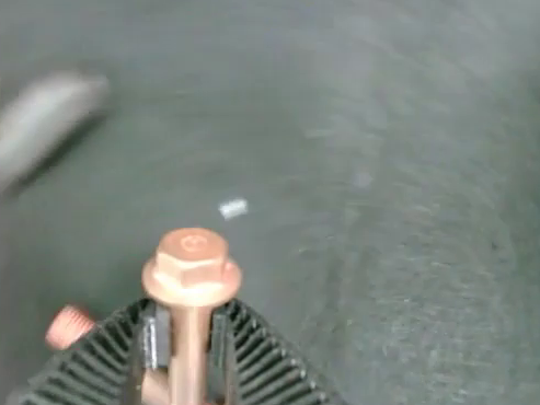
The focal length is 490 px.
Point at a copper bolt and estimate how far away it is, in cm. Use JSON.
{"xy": [188, 345], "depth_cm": 12.6}
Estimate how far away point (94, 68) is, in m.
0.15
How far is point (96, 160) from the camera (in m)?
0.16
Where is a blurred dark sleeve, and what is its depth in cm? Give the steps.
Location: (43, 119)
Opposite edges: (14, 98), (63, 153)
Span in the image = sqrt((63 - 14)^2 + (153 - 98)^2) = 74 px
True span ≈ 2.2 cm
Depth = focal length * true span / span in the image = 490 * 2.2 / 74 = 14.6 cm
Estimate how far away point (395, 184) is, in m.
0.14
